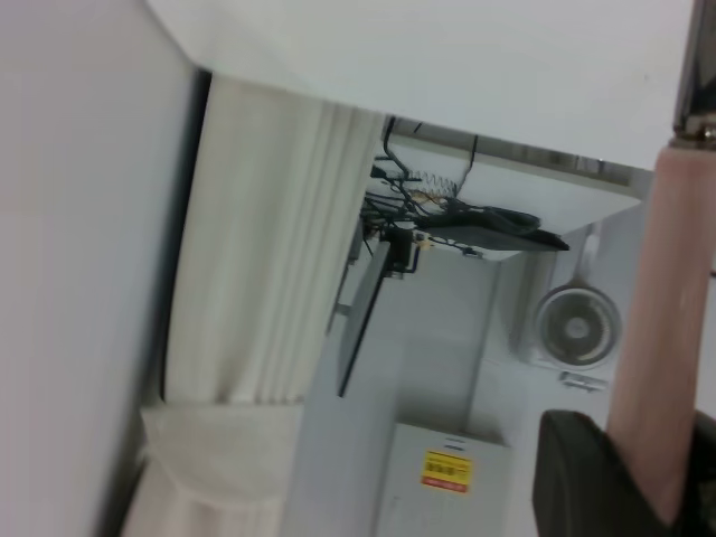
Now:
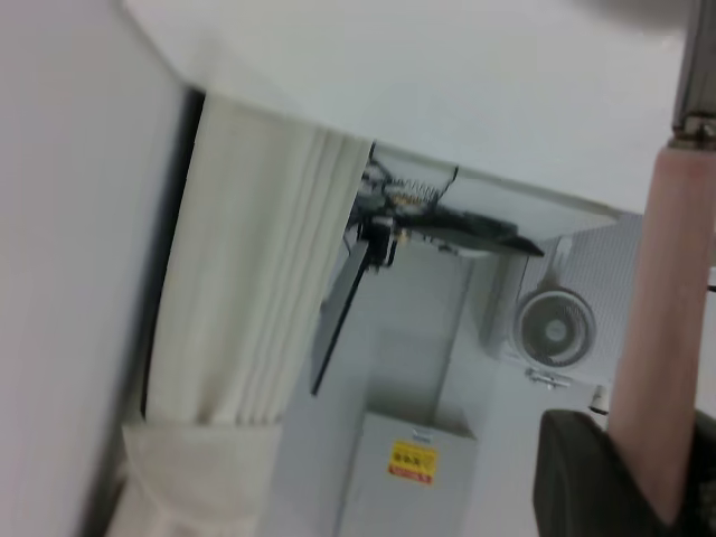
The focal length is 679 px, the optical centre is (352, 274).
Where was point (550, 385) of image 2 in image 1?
[585, 389]
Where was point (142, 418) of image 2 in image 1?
[162, 401]
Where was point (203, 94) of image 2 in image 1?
[209, 75]
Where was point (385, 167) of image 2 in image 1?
[401, 161]
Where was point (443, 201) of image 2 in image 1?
[462, 196]
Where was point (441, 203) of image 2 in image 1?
[460, 197]
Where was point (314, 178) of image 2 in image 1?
[324, 154]
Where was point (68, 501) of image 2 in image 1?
[89, 481]
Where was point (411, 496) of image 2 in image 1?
[446, 507]
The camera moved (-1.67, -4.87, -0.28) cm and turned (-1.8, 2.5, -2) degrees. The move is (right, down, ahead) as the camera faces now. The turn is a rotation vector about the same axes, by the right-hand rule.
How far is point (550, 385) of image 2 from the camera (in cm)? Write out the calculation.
In image 1: (585, 389)
Lens distortion: small
With the camera's turn undone = (585, 389) rotated by (1.8, -2.5, 2) degrees = (548, 373)
Parallax in y = 373 - 385 = -12 px
Pixels from centre = 373 - 274 = 99 px
Depth = (focal length * move down - pixels from centre * move ahead) / parallax = (679 * (-4.87) - 99 * (-0.28)) / (-12) = (-3306.73 - (-27.72)) / (-12) = -3279.01 / (-12) = 273.3 cm
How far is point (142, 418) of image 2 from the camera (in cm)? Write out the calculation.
In image 1: (162, 401)
Lens distortion: small
With the camera's turn undone = (162, 401) rotated by (1.8, -2.5, 2) degrees = (127, 373)
Parallax in y = 373 - 418 = -45 px
Pixels from centre = 373 - 274 = 99 px
Depth = (focal length * move down - pixels from centre * move ahead) / parallax = (679 * (-4.87) - 99 * (-0.28)) / (-45) = (-3306.73 - (-27.72)) / (-45) = -3279.01 / (-45) = 72.9 cm
